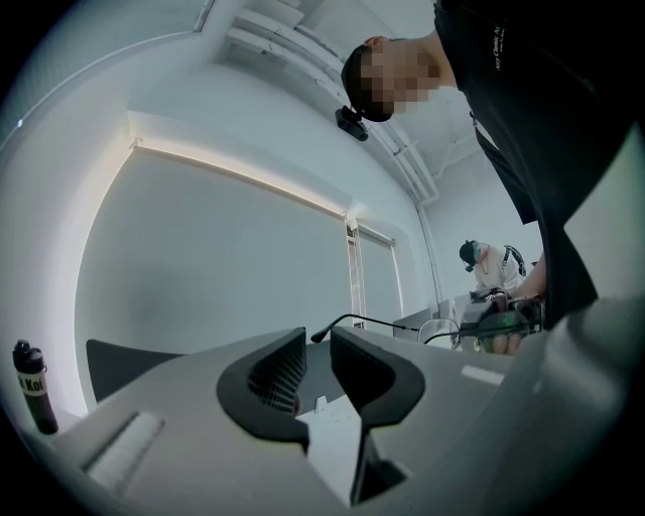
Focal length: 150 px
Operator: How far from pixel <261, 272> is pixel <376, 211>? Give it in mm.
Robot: Around 964 millimeters.
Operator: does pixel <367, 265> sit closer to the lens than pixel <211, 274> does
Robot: No.
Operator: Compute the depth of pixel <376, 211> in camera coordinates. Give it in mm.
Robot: Around 1138 millimeters.
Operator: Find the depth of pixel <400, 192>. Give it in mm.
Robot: Around 1890 millimeters.
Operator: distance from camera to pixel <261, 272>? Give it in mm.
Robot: Around 598 millimeters.
